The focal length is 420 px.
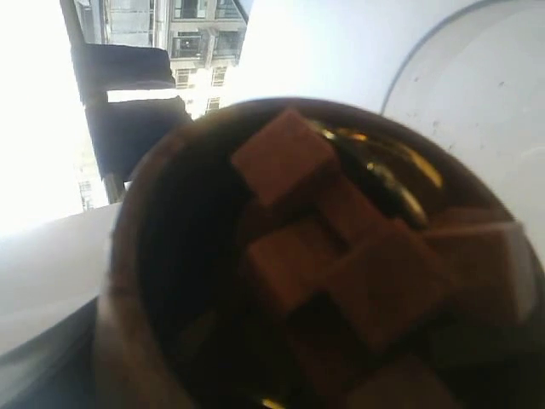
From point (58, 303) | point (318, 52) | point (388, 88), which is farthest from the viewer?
point (58, 303)

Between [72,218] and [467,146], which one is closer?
[467,146]

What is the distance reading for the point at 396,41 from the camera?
32.5 cm

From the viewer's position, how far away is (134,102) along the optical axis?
1276 millimetres

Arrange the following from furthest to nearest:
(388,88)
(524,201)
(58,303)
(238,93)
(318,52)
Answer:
(238,93) > (58,303) > (318,52) > (388,88) > (524,201)

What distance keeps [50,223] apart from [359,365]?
1.989ft

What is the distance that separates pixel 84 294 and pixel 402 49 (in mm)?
472

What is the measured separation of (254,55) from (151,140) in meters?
0.70

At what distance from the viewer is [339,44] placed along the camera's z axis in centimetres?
39.2

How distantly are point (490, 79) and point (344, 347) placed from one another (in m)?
0.24

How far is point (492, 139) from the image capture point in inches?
10.54

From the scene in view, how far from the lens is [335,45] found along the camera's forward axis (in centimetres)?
39.7

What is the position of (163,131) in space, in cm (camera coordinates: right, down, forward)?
(-31.6, -15.7, 122.5)

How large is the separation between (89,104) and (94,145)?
0.539ft

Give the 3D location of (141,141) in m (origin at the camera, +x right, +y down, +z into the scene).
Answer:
(-0.365, -0.125, 1.182)

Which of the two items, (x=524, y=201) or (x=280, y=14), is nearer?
(x=524, y=201)

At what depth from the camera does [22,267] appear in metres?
0.55

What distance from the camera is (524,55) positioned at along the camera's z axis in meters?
0.24

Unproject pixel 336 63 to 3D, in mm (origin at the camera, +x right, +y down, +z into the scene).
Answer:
(62, -116, 400)

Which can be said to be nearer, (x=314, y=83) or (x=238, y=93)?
(x=314, y=83)

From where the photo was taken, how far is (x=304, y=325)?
7.2 centimetres

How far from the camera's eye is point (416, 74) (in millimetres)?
313

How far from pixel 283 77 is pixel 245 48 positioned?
11.5cm
